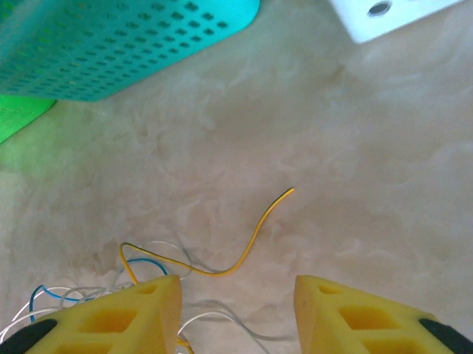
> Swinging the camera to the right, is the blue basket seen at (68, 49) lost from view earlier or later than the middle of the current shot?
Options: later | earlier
earlier
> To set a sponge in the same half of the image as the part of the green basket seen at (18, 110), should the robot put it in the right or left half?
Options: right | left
left
